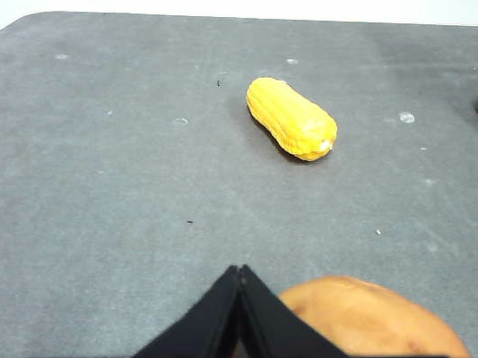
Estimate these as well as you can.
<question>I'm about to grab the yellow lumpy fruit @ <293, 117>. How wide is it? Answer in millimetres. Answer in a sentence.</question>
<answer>A grasp on the yellow lumpy fruit @ <293, 117> requires a jaw opening of about 46 millimetres.</answer>
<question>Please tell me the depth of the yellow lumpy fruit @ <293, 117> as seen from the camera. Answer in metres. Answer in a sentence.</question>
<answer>The camera sees the yellow lumpy fruit @ <293, 117> at a depth of 0.341 metres.</answer>
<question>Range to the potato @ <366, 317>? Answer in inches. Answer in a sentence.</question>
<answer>The potato @ <366, 317> is at a depth of 5.4 inches.</answer>
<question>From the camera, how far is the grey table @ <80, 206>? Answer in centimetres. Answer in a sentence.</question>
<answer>Along the camera's viewing axis, the grey table @ <80, 206> is 30.0 centimetres out.</answer>
